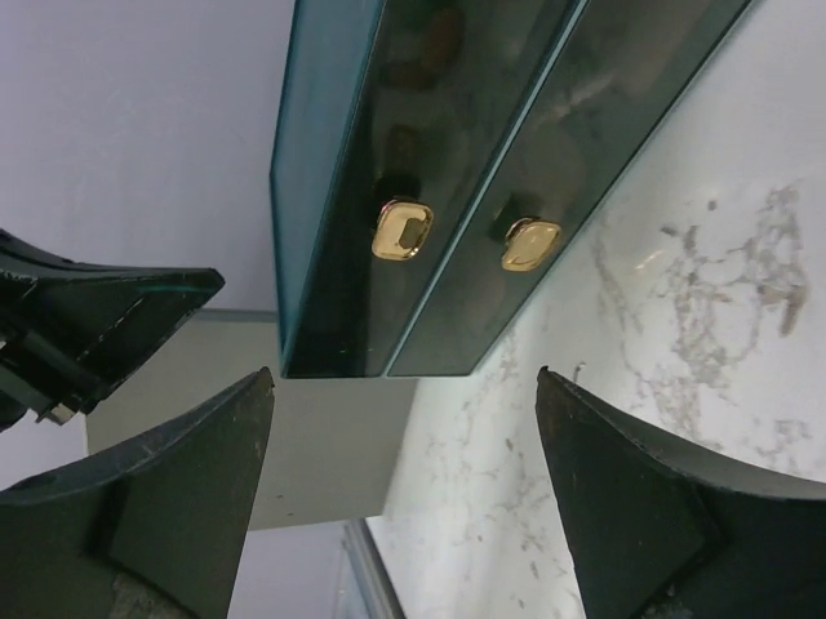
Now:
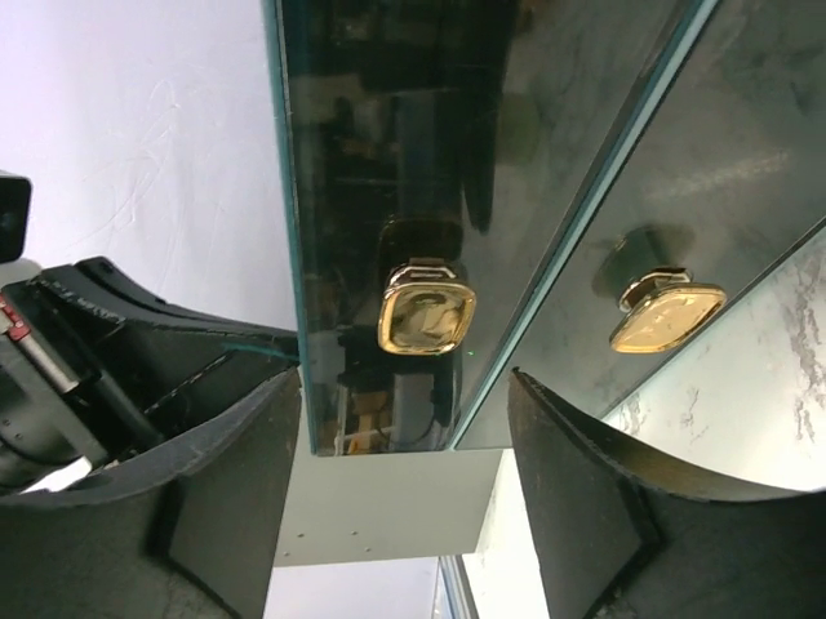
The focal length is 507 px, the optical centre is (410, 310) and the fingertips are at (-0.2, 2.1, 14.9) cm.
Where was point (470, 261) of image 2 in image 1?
[427, 200]
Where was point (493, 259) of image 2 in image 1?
[437, 204]
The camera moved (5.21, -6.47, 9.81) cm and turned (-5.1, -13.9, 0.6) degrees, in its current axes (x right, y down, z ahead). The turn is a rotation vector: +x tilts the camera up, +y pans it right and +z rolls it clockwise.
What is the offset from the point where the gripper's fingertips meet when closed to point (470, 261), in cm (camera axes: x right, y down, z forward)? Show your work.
Match in image 1: (427, 200)
Lens distortion: small
With the camera's turn undone = (427, 200) rotated by (5.1, 13.9, -0.6) degrees = (554, 145)
Disparity in y = 145 - 261 = -116 px
Pixels from centre = 145 - 310 = -165 px
Depth = (focal length * move down - pixels from centre * move ahead) / disparity = (507 * (-6.47) - (-165) * 9.81) / (-116) = (-3280.29 - (-1618.65)) / (-116) = -1661.64 / (-116) = 14.3 cm
Right of the camera = (x - centre x) * depth / focal length = (470 - 410) * 14.3 / 507 = 1.7 cm
Down from the camera = (y - centre y) * depth / focal length = (261 - 310) * 14.3 / 507 = -1.4 cm
From the fingertips = (right, down, depth) - fingertips = (1.7, -1.4, 14.3) - (-0.2, 2.1, 14.9) = (1.9, -3.5, -0.6) cm
If I closed now, would that point be between the fingertips? no
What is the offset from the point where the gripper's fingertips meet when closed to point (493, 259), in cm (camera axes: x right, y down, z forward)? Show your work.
Match in image 1: (437, 204)
Lens distortion: small
With the camera's turn undone = (437, 204) rotated by (5.1, 13.9, -0.6) degrees = (565, 149)
Disparity in y = 149 - 259 = -110 px
Pixels from centre = 149 - 310 = -161 px
Depth = (focal length * move down - pixels from centre * move ahead) / disparity = (507 * (-6.47) - (-161) * 9.81) / (-110) = (-3280.29 - (-1579.41)) / (-110) = -1700.88 / (-110) = 15.5 cm
Right of the camera = (x - centre x) * depth / focal length = (493 - 410) * 15.5 / 507 = 2.5 cm
Down from the camera = (y - centre y) * depth / focal length = (259 - 310) * 15.5 / 507 = -1.6 cm
From the fingertips = (right, down, depth) - fingertips = (2.5, -1.6, 15.5) - (-0.2, 2.1, 14.9) = (2.7, -3.7, 0.6) cm
If I closed now, would that point be between the fingertips? no
